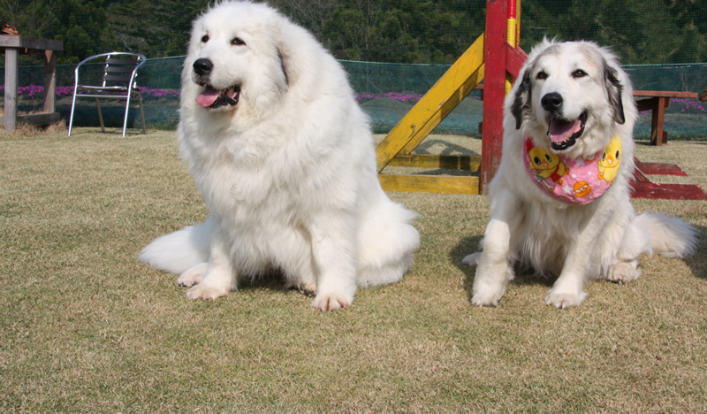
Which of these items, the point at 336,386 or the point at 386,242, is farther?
the point at 386,242

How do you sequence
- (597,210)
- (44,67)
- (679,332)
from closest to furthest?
1. (679,332)
2. (597,210)
3. (44,67)

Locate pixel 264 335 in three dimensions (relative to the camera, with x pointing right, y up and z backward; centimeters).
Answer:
(-39, -57, -243)

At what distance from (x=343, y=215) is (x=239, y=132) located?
0.66 metres

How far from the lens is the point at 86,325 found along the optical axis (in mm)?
2490

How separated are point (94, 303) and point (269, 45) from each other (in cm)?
155

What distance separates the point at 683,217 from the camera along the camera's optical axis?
15.8 ft

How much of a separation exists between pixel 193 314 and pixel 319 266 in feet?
2.14

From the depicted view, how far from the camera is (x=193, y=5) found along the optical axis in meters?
13.8

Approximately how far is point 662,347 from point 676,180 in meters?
5.27

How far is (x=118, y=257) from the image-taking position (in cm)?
353

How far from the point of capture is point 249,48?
8.68 feet

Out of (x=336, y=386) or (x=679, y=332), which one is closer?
(x=336, y=386)

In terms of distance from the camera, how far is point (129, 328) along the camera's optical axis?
2.48 m

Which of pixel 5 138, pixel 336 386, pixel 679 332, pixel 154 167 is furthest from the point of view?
pixel 5 138

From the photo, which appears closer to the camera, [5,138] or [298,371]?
[298,371]

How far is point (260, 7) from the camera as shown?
277 centimetres

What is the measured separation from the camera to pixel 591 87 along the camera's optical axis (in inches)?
104

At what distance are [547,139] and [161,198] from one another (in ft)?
12.6

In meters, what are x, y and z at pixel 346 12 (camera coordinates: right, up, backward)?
(-0.16, 4.63, -13.19)

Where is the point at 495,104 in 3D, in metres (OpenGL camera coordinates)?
(1.33, 0.96, -5.19)

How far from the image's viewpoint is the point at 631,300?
2924 millimetres

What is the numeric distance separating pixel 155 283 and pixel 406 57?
1108 cm
